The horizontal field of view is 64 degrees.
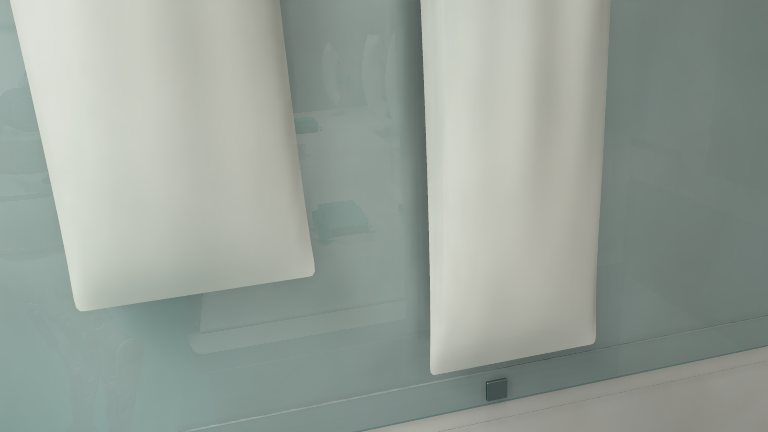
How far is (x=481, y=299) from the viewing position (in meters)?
0.689

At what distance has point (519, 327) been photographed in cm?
72.1

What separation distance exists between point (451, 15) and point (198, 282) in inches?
14.21

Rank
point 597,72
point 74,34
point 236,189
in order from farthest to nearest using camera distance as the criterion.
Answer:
point 597,72
point 236,189
point 74,34

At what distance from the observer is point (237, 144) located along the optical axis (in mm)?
573

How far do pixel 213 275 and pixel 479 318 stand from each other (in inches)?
11.61

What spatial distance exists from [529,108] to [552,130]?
40 millimetres

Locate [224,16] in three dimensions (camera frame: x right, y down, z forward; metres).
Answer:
(-0.137, -0.171, 0.532)

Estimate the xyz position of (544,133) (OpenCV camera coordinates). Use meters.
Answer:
(0.163, -0.084, 0.629)

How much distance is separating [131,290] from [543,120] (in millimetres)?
443

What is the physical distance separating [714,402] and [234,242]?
0.777 m

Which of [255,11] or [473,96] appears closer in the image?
[255,11]

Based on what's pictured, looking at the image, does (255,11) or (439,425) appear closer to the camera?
(255,11)

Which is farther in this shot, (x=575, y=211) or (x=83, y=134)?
(x=575, y=211)

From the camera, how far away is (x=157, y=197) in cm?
56.9

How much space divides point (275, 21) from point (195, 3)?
0.242 feet

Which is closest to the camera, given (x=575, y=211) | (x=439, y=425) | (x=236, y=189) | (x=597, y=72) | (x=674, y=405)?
(x=236, y=189)

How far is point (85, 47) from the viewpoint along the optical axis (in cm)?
51.0

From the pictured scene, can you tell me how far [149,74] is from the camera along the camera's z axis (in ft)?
1.725

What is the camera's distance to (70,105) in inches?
20.83

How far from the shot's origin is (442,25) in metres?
0.591

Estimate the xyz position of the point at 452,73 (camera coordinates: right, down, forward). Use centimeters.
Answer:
(6.6, -13.8, 60.1)

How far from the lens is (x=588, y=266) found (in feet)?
2.356
